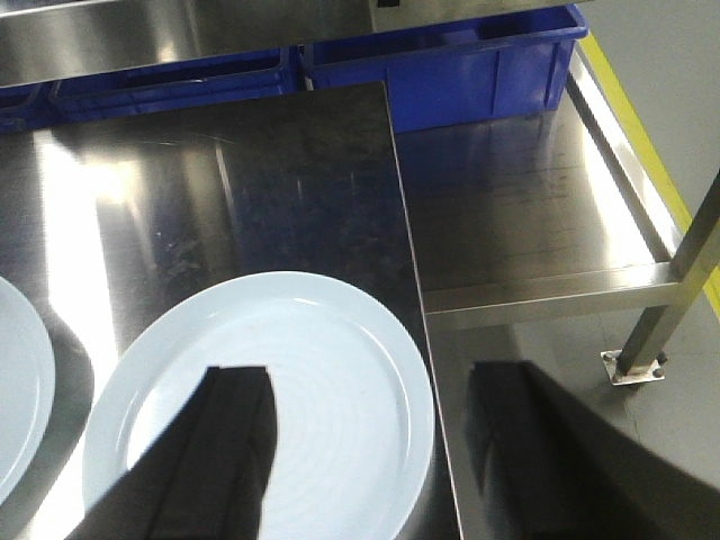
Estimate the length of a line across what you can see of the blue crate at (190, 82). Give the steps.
Actual size: about 40.4 cm
Endpoints: (53, 102), (298, 68)
Size in pixels = sqrt((298 - 53)^2 + (102 - 68)^2) = 247 px
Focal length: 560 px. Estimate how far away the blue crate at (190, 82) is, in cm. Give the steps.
Depth = focal length * actual size / size in pixels = 560 * 40.4 / 247 = 91.6 cm
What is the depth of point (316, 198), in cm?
41.5
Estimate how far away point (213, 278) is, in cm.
37.9
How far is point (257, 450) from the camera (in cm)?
9.7
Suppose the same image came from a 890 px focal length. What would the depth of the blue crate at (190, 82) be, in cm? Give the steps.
Depth = focal length * actual size / size in pixels = 890 * 40.4 / 247 = 145.6 cm
